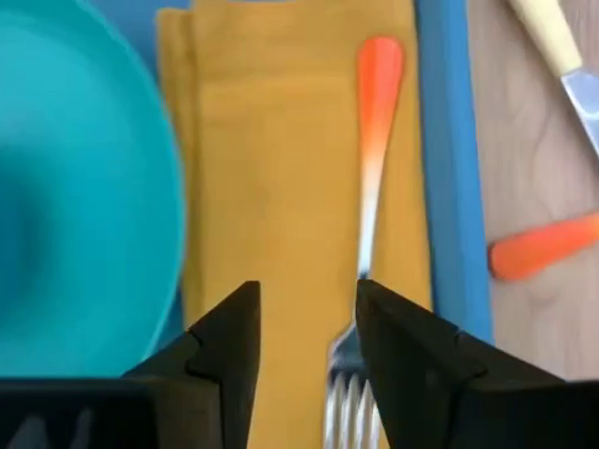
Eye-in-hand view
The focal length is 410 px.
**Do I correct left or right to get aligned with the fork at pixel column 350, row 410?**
I'd say right.

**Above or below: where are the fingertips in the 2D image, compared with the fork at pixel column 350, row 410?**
The fingertips appear above the fork at pixel column 350, row 410 in the 2D image.

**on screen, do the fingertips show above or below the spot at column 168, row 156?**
The fingertips appear below the spot at column 168, row 156 in the picture.

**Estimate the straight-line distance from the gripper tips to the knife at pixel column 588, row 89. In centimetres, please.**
Roughly 17.1 centimetres.

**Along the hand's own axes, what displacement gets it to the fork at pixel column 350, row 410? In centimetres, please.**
You'd move 2.8 centimetres right, 9.0 centimetres down and 4.9 centimetres forward.

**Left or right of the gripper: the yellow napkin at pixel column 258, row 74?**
left

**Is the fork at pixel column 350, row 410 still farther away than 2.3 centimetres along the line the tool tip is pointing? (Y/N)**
Y

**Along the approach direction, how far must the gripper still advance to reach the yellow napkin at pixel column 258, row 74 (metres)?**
Around 0.116 metres forward.

